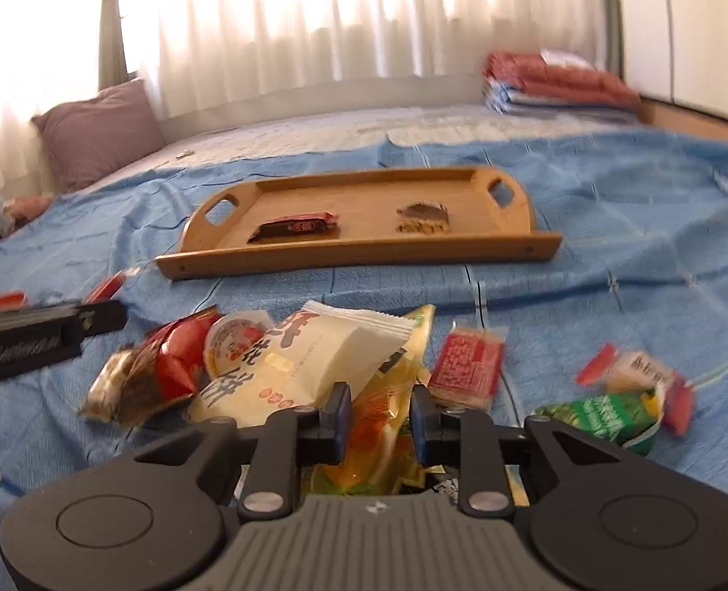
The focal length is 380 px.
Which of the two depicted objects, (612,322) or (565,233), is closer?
(612,322)

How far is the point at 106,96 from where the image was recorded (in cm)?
119.9

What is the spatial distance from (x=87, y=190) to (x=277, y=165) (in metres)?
0.90

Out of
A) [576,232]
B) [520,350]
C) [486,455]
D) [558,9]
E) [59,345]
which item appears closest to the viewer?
[486,455]

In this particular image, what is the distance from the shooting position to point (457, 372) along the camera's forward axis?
7.99 inches

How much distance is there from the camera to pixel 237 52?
1403 millimetres

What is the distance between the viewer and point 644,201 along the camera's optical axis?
414mm

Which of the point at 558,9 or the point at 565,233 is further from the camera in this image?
the point at 558,9

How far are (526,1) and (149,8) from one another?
174.2 centimetres

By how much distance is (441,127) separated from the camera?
98.9 centimetres

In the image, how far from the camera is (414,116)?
122.5 centimetres

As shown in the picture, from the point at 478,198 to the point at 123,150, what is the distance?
60.56 inches

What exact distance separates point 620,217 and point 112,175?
5.068 ft

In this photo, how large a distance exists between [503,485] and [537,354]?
0.17 m

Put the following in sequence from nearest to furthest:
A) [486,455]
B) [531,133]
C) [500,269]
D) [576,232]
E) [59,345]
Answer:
[486,455]
[59,345]
[500,269]
[576,232]
[531,133]

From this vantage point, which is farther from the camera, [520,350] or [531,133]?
[531,133]

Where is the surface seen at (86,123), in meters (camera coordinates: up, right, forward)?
(0.671, -1.092, 1.112)

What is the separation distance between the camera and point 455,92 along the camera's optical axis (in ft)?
4.84

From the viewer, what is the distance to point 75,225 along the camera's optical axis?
62.8 cm

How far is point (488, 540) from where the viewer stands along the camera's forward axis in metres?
0.05

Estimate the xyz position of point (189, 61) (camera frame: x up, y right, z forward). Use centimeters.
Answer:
(108.0, -81.7, 141.3)

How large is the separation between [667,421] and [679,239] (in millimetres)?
253

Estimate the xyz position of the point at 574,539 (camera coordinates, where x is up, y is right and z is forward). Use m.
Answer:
(-0.036, 0.031, 0.042)
